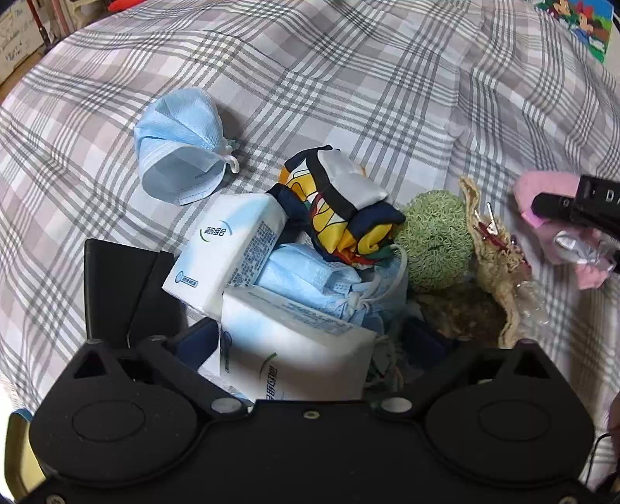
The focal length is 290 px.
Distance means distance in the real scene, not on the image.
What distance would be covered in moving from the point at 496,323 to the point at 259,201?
0.513ft

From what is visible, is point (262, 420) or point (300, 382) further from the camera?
point (300, 382)

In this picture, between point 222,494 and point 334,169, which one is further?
point 334,169

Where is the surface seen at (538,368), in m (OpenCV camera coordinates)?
(0.073, 0.037, 0.067)

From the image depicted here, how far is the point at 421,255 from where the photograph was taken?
0.15 metres

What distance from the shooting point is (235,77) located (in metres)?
0.22

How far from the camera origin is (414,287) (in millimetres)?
151

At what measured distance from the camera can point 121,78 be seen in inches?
8.46

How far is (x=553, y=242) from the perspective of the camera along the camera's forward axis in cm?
14.9

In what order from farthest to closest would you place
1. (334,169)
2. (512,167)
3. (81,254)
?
(512,167), (81,254), (334,169)

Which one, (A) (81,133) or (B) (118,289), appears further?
(A) (81,133)

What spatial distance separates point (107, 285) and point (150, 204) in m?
0.09

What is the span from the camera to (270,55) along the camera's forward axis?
235 millimetres

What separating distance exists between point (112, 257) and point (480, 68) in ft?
1.53

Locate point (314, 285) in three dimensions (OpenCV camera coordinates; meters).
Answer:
(0.001, 0.016, 0.139)

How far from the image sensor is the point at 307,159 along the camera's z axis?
16.8cm

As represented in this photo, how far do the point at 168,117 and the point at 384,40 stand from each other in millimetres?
294

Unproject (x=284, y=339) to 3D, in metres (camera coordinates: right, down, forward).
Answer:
(-0.011, 0.034, 0.111)

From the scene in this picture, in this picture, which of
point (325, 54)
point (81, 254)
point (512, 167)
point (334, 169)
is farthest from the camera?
point (325, 54)

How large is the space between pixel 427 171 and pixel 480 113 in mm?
134

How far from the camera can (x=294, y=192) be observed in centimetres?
16.5

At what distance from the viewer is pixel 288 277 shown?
148 millimetres

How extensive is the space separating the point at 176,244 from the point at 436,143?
22.6cm
